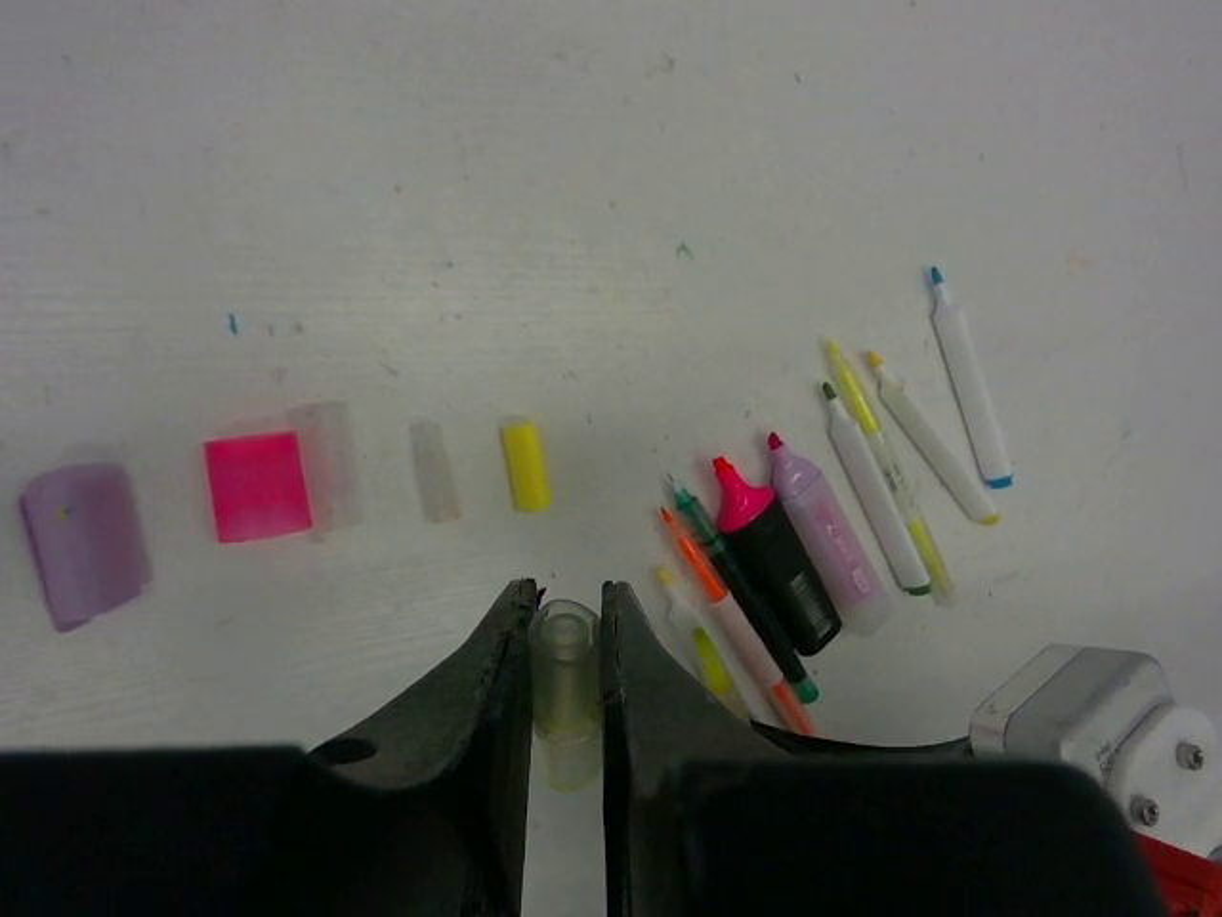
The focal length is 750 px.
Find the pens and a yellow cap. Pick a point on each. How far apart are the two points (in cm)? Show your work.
Pens: at (783, 564), depth: about 29.9 cm
Yellow cap: at (524, 465), depth: about 26.2 cm
Offset across the image: about 10.7 cm
Depth offset = 29.9 - 26.2 = 3.7 cm
Distance = sqrt(offset across the image^2 + depth offset^2) = sqrt(10.7^2 + 3.7^2) = 11.3 cm
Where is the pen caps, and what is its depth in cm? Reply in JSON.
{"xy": [256, 486], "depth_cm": 22.0}
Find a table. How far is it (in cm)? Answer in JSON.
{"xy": [573, 191], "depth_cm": 26.4}
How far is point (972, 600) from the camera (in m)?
0.37
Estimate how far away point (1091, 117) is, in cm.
37.1
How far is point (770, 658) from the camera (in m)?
0.31
